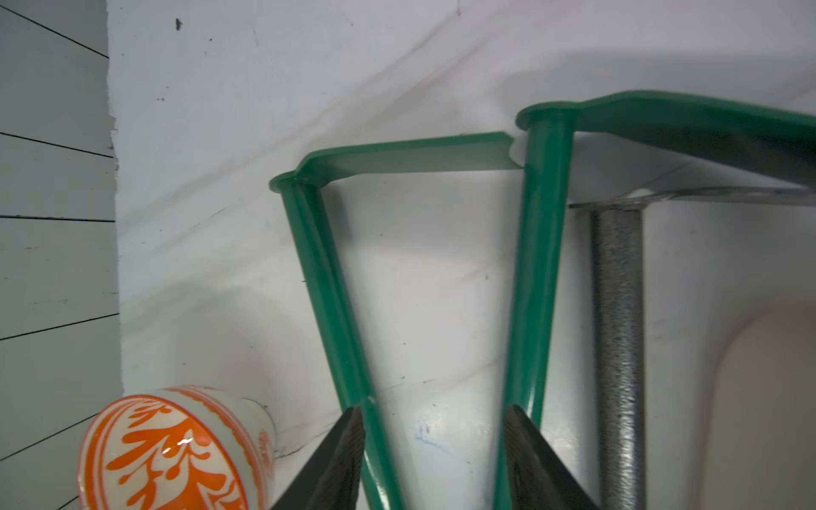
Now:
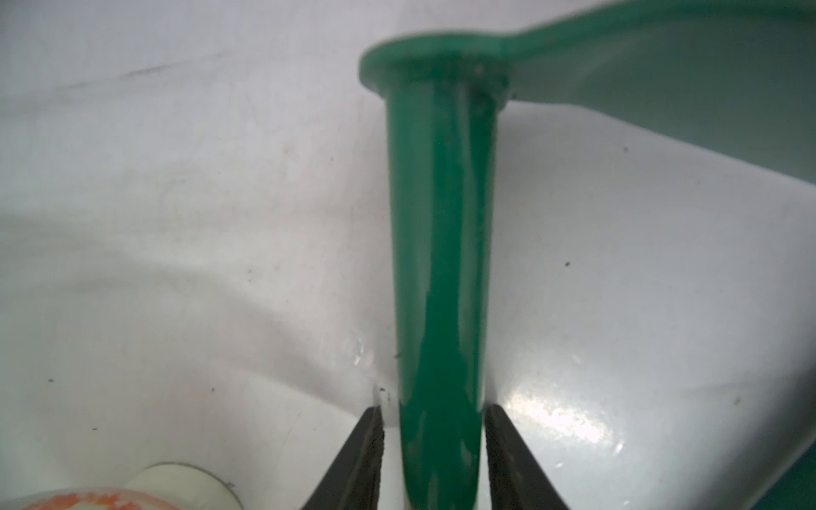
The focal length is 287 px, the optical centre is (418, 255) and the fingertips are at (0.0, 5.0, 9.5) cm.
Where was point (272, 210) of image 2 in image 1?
[264, 250]
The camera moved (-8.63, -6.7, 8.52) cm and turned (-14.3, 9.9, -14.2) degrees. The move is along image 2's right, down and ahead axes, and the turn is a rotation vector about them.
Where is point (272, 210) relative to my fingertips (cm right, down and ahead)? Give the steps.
Match in image 1: (264, 250)
Lens distortion: small
Without the rotation = (264, 250) rotated by (14.3, -9.9, 14.2) degrees = (198, 119)
Disparity in y = 119 − 210 = -91 px
Pixels from centre = 119 − 255 = -136 px
Depth = (focal length × move down − pixels from centre × move ahead) / disparity = (287 × (-6.7) − (-136) × 8.52) / (-91) = (-1922.9 − (-1158.72)) / (-91) = -764.18 / (-91) = 8.4 cm
Right of the camera = (x − centre x) × depth / focal length = (272 − 418) × 8.4 / 287 = -4.3 cm
Down from the camera = (y − centre y) × depth / focal length = (210 − 255) × 8.4 / 287 = -1.3 cm
Offset = (right, down, depth) − fingertips = (-4.3, -1.3, 8.4) − (0.0, 5.0, 9.5) = (-4.3, -6.3, -1.1) cm
Between the fingers? no
